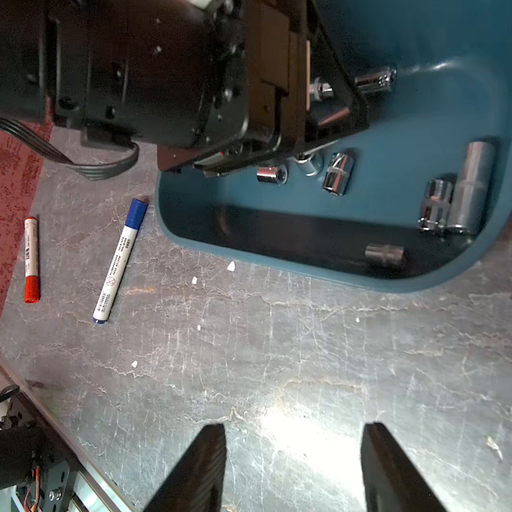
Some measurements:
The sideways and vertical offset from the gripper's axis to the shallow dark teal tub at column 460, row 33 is 10.2 cm right and 11.6 cm up.
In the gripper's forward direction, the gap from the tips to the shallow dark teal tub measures 16.6 cm.
